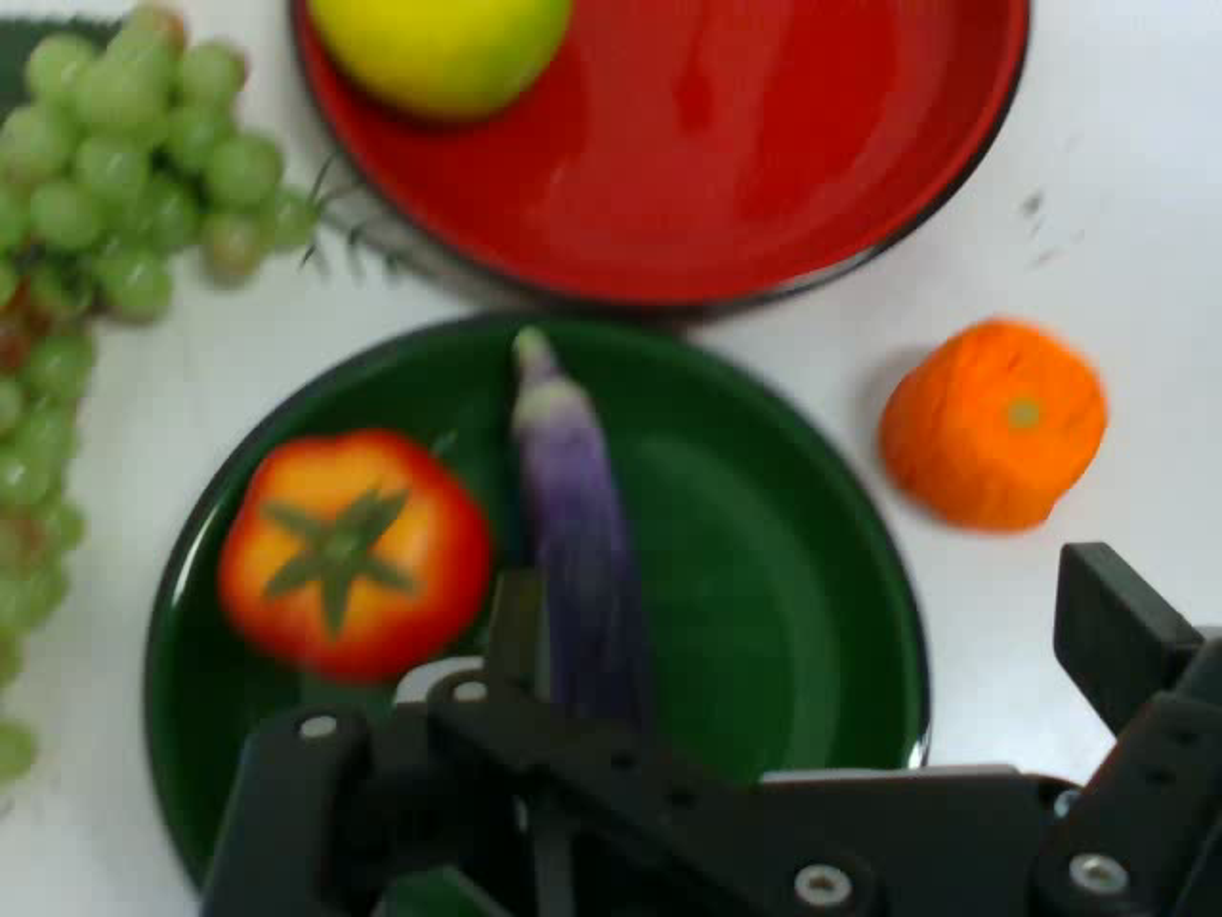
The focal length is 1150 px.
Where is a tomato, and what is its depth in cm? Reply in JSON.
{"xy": [358, 545], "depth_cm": 30.1}
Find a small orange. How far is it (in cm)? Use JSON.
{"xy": [995, 425], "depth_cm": 32.3}
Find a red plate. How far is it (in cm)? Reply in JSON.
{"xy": [711, 151], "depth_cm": 38.4}
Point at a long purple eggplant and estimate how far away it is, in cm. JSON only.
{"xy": [583, 543], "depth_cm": 32.2}
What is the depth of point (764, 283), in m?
0.349
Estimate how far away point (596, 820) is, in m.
0.109
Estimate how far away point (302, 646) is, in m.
0.303
